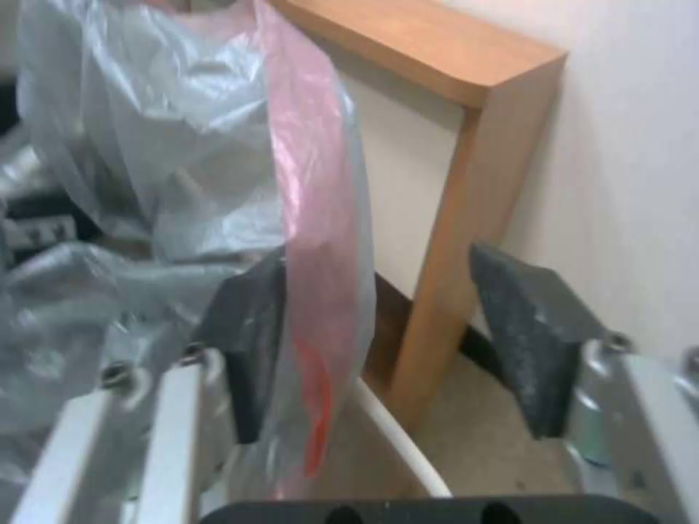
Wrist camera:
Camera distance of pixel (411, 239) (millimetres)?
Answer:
331
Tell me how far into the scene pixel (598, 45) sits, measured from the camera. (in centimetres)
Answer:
45.8
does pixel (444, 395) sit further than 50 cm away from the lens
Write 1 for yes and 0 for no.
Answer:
1
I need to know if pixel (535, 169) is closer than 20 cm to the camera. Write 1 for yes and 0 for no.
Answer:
0
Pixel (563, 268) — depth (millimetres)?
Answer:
564
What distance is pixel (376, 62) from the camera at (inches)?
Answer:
11.3
